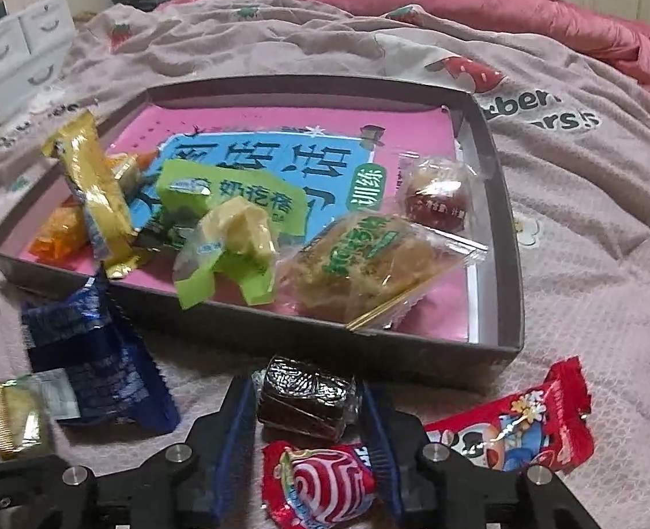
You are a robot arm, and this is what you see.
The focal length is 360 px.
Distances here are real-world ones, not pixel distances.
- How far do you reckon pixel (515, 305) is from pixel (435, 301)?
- 1.6in
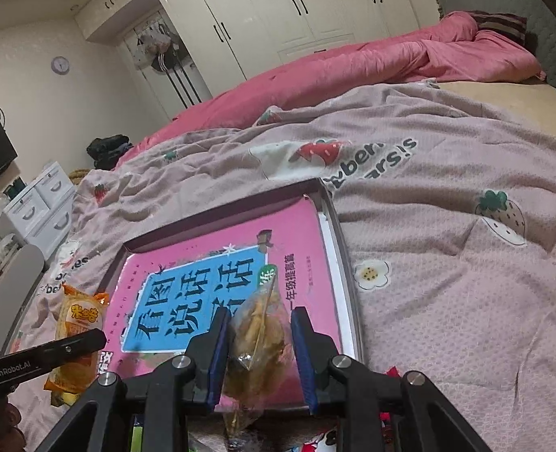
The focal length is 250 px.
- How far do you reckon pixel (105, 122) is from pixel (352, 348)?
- 111.4in
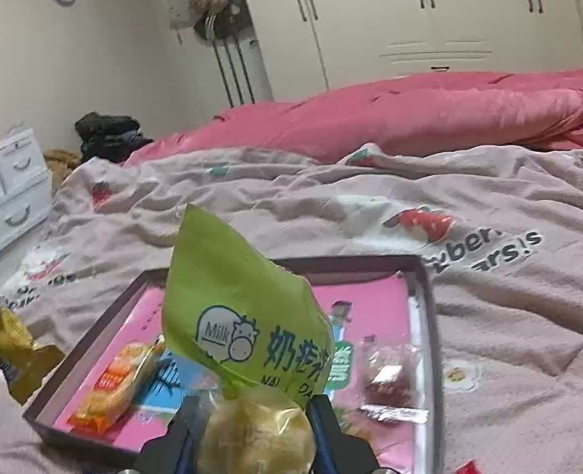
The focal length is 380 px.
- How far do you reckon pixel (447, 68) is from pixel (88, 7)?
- 99.3in
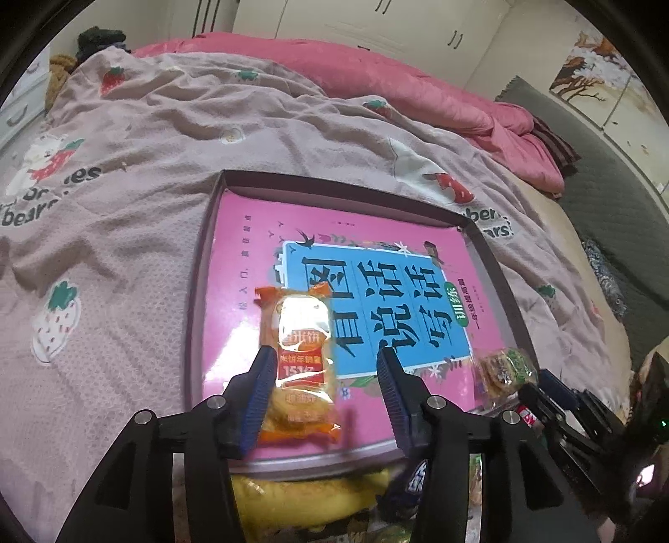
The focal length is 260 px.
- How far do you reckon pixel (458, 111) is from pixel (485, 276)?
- 27.4in
